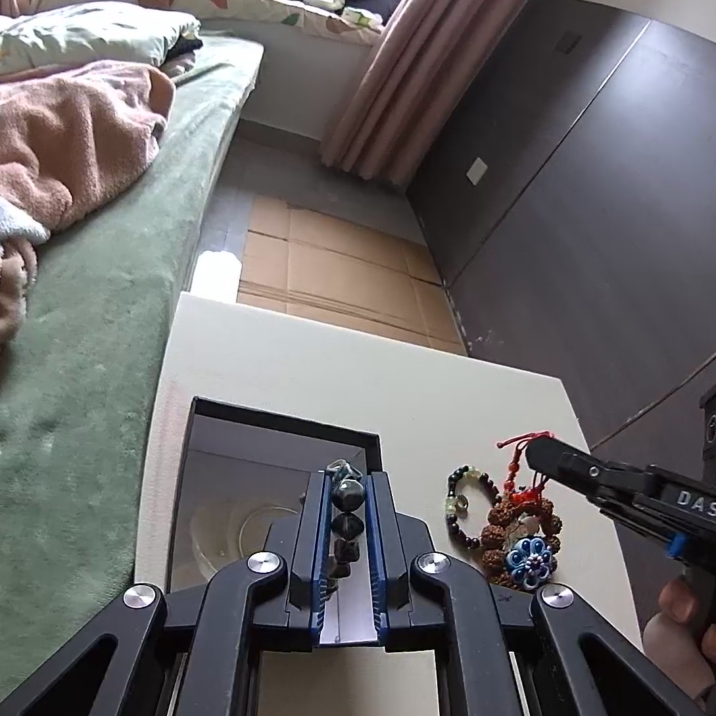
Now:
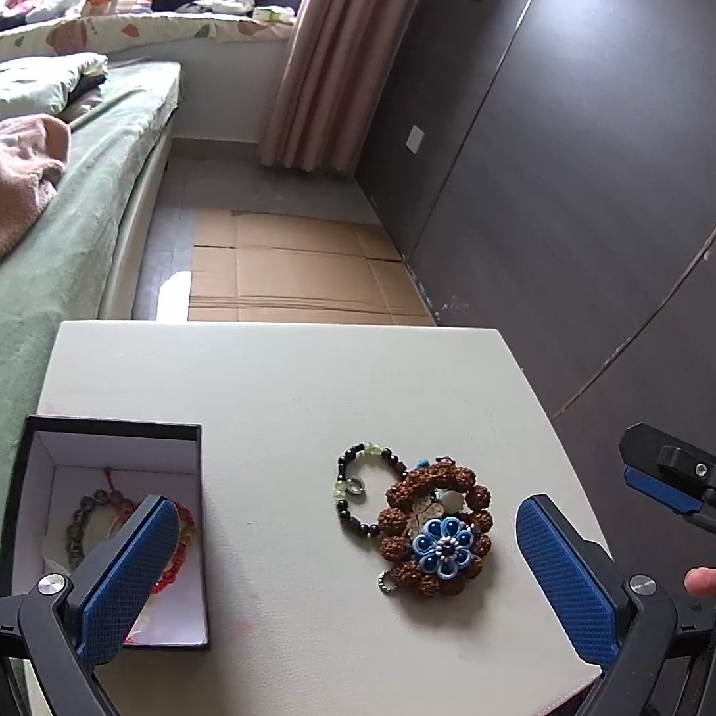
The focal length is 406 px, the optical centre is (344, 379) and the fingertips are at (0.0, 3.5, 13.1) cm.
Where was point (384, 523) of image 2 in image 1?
[489, 538]
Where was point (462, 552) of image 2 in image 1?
[544, 568]
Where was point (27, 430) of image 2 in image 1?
[190, 412]
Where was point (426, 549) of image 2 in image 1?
[518, 563]
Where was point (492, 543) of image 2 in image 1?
[558, 563]
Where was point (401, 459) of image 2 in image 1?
[494, 483]
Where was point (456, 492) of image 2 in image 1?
[535, 518]
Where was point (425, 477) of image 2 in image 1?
[522, 501]
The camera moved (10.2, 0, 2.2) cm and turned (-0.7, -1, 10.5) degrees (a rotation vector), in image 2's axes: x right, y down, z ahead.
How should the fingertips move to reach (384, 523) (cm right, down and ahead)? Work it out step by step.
In image 1: (489, 538)
Lens distortion: too large to triangulate
Depth ≈ 23.7 cm
Right of the camera ≈ 2.5 cm
Down from the camera ≈ 8.8 cm
From the fingertips = (right, down, depth) − fingertips = (2.5, 8.8, 23.7) − (0.0, 3.5, 13.1) = (2.5, 5.3, 10.6) cm
Would the fingertips close on that exact spot? no
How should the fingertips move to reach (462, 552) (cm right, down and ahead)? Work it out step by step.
In image 1: (544, 568)
Lens distortion: too large to triangulate
Depth ≈ 22.9 cm
Right of the camera ≈ 7.3 cm
Down from the camera ≈ 10.8 cm
From the fingertips = (right, down, depth) − fingertips = (7.3, 10.8, 22.9) − (0.0, 3.5, 13.1) = (7.3, 7.3, 9.8) cm
Would the fingertips close on that exact spot? no
